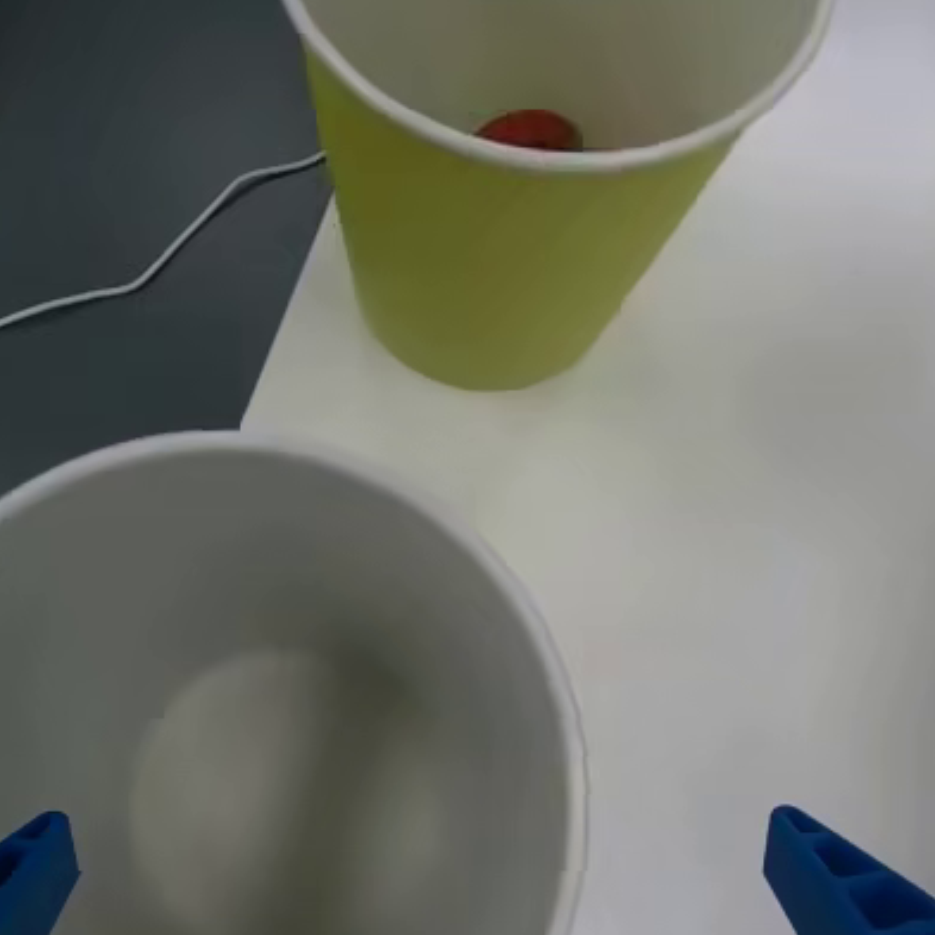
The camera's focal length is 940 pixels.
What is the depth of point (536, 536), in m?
0.523
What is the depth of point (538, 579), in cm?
51.7
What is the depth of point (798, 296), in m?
0.574
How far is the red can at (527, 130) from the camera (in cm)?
52.3
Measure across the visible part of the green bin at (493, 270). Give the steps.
Physical span ~ 16.7 cm
Opposite edges: (312, 97), (781, 97)
Apparent span = 781 - 312 = 469 px
